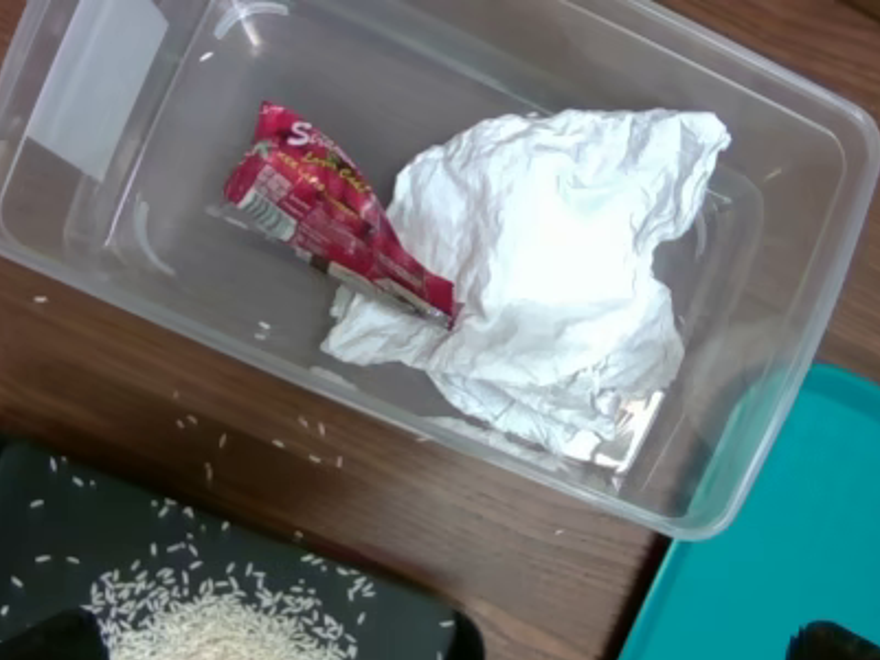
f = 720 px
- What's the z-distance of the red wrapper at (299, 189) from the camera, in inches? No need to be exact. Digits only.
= 14
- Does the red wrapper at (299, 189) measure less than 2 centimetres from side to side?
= no
